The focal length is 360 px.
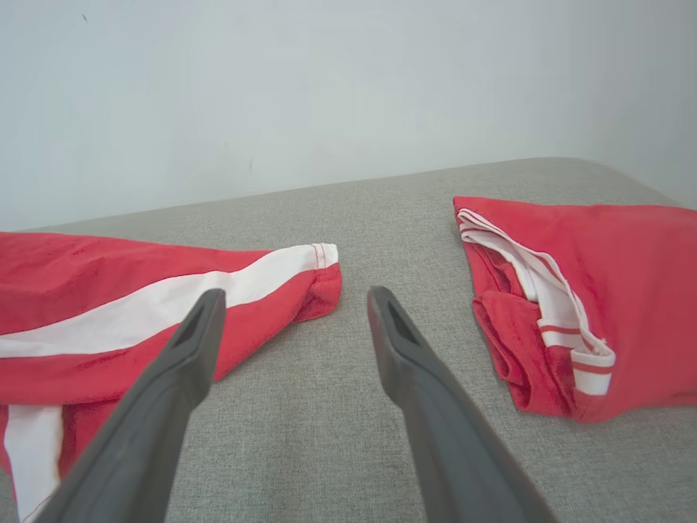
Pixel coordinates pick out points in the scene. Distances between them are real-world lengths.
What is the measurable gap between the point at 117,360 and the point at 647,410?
30.2 cm

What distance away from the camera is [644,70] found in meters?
0.587

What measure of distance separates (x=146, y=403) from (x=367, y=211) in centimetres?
32.4

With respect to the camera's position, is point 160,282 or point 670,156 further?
point 670,156

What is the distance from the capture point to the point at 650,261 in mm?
225

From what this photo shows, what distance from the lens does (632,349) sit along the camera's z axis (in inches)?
7.25

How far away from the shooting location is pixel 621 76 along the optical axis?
0.590 m

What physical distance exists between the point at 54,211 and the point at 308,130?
50.2 cm

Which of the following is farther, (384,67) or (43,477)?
(384,67)

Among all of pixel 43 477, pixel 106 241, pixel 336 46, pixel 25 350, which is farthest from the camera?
pixel 336 46

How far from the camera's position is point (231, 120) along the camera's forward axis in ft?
1.880

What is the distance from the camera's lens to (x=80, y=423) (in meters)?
0.190

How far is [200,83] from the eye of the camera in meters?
0.543

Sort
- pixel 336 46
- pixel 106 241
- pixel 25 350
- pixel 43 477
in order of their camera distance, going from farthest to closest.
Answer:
1. pixel 336 46
2. pixel 106 241
3. pixel 25 350
4. pixel 43 477

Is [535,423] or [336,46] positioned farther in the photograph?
[336,46]

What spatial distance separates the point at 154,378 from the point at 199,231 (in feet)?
1.076

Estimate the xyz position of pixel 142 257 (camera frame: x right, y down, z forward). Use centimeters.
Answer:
(-15.3, -0.4, 25.0)

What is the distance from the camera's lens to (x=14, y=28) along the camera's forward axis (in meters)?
0.479

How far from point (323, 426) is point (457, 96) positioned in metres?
0.556

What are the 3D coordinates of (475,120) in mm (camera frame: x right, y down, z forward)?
(197, -223, 606)

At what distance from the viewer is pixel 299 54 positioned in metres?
0.538

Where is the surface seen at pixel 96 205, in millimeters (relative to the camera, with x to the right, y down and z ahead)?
(-468, -105, 619)

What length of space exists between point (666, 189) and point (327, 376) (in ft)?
2.530
